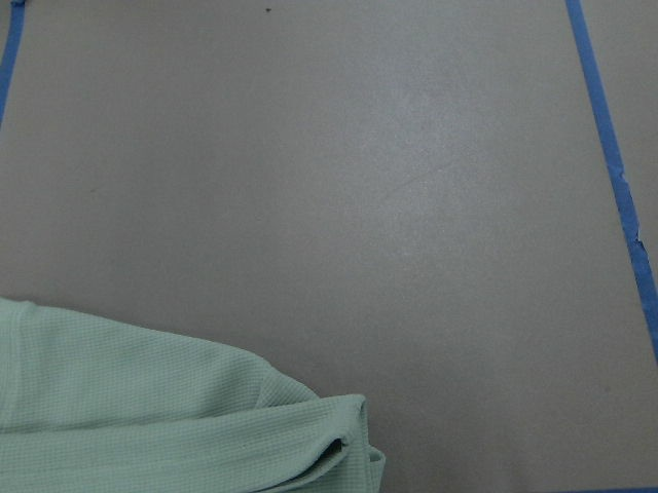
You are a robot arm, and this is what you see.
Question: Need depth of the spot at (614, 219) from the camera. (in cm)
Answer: 28.1 centimetres.

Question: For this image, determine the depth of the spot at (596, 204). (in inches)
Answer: 11.2 inches.

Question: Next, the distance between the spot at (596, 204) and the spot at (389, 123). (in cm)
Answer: 13.6 centimetres.

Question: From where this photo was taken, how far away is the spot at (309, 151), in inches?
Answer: 12.0 inches.

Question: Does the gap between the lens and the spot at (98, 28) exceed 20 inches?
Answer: No.

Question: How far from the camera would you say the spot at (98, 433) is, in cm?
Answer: 24.7 centimetres.

